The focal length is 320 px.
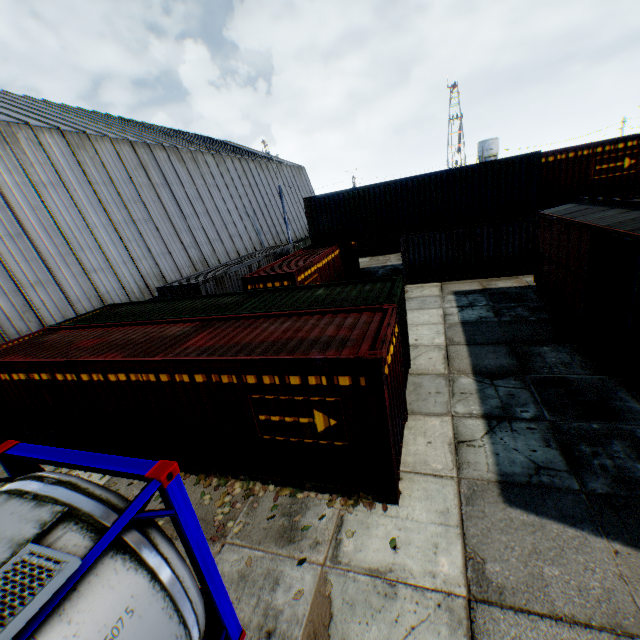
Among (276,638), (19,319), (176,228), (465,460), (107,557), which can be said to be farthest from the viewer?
(176,228)

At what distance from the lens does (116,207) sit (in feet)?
60.5

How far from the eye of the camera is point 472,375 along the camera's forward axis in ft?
30.5

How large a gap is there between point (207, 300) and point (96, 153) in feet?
46.1

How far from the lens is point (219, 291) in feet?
54.6

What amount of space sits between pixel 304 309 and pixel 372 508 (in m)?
4.50

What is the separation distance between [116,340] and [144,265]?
39.6 ft

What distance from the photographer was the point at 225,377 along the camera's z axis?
19.9 ft

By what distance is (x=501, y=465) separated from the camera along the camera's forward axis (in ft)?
20.5

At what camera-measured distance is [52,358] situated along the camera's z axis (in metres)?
8.13

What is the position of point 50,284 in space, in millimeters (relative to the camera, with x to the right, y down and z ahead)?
(-12172, -1603, 14453)

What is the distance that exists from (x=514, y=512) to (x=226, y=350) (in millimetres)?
5923

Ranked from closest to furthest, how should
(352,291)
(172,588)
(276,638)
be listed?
(172,588), (276,638), (352,291)

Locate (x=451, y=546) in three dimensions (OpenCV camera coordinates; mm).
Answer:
(2064, 3556, 5023)

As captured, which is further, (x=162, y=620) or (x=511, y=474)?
(x=511, y=474)

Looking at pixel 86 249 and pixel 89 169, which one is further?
pixel 89 169

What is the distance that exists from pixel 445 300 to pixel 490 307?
2243mm

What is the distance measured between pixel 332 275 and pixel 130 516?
16.1m

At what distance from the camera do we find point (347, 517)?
5793 mm

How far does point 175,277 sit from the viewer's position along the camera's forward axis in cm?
2092

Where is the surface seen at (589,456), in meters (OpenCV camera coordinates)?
(5.14, 2.60, 6.11)

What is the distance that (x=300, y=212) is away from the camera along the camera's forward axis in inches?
1666

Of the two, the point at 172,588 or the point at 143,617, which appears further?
the point at 172,588
